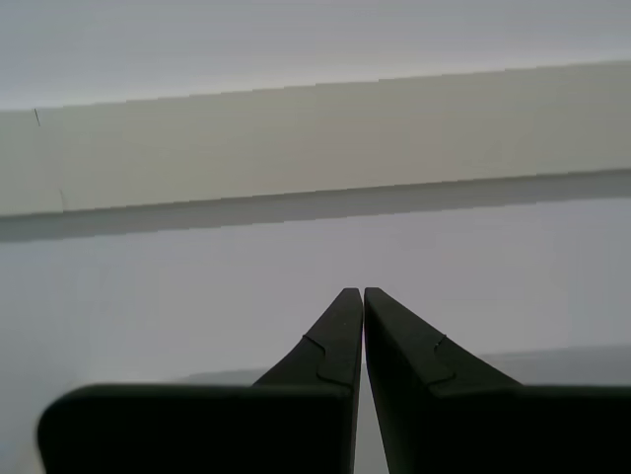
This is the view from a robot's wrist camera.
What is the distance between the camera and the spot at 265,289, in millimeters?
521 mm
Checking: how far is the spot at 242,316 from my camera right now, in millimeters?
532 mm
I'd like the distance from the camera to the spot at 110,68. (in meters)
0.397 m
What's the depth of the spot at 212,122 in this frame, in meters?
0.299 m
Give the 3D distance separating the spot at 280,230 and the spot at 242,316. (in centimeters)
14.0 cm
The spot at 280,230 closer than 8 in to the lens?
no
